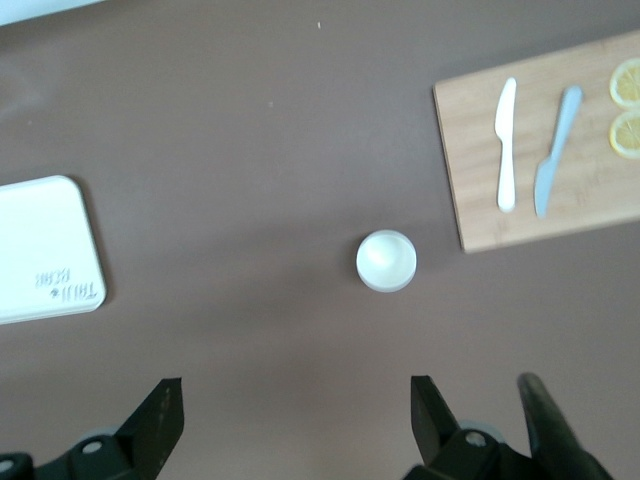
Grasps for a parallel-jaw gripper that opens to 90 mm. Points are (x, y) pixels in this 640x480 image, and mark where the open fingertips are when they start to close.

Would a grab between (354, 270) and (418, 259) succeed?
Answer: Yes

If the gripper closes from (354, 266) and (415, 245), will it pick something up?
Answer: Yes

